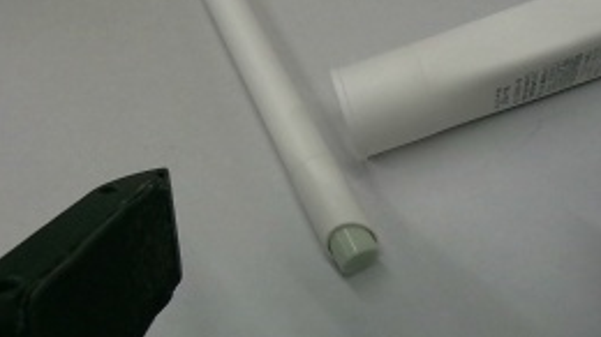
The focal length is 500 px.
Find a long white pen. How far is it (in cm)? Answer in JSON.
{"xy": [345, 234], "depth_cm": 11.6}
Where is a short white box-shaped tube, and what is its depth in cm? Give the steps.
Position in the image: (576, 35)
Edge pixels: (499, 12), (529, 99)
Size in the image = sqrt((529 - 499)**2 + (99 - 12)**2) = 92 px
Physical size ~ 2.4 cm
Distance from the camera = focal length * physical size / size in the image = 500 * 2.4 / 92 = 13.0 cm
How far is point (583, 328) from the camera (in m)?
0.106
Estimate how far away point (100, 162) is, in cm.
15.4
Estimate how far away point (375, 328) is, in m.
0.113
